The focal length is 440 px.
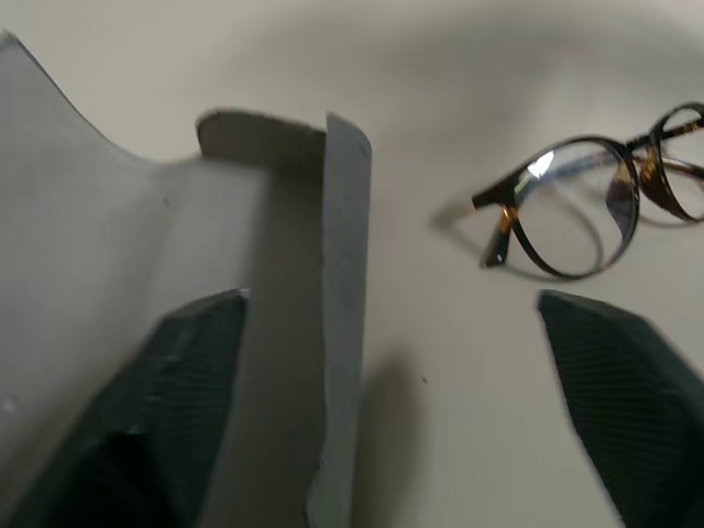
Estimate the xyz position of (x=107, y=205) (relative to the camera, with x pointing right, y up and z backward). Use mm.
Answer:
(-81, 20, -141)

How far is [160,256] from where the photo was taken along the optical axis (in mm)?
135

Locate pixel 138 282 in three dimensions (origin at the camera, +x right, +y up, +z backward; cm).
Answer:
(-6.4, -0.5, -12.9)

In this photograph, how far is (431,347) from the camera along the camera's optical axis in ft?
0.42

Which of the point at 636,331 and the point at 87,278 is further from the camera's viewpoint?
the point at 87,278

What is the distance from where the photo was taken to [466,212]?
15.7cm

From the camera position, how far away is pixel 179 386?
66 millimetres

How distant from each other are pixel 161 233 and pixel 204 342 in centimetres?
7.7

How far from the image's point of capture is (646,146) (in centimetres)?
18.8

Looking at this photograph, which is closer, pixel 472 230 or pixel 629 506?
pixel 629 506

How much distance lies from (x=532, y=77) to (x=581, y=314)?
16.8cm

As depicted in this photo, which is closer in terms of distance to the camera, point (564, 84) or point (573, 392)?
point (573, 392)

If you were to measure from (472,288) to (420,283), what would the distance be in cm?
1.7

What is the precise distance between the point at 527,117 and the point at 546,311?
0.13 m

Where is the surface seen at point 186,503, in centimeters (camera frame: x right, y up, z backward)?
(-2.6, -3.7, -6.6)

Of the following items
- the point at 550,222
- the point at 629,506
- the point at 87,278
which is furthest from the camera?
the point at 550,222

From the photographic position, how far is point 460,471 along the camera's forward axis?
0.356 ft

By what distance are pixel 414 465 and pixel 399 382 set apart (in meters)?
0.02

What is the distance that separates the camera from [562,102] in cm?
20.0

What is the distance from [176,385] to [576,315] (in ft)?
0.24

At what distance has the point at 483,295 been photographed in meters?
0.14

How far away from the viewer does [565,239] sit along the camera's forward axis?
0.16 metres

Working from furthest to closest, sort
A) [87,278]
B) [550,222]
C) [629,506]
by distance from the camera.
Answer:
[550,222] > [87,278] > [629,506]
